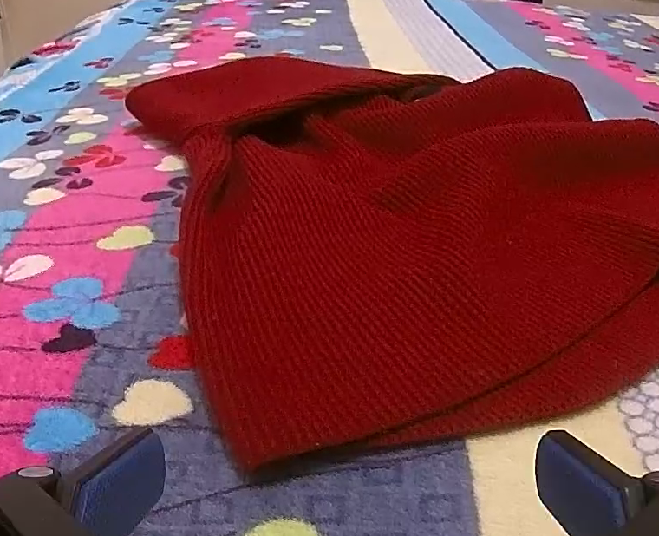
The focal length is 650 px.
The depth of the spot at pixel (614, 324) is 15.2in.
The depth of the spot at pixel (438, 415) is 12.7in.
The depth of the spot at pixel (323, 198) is 19.3in.
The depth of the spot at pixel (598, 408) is 13.1in.
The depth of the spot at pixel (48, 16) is 79.6in.
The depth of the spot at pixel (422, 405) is 12.7in.
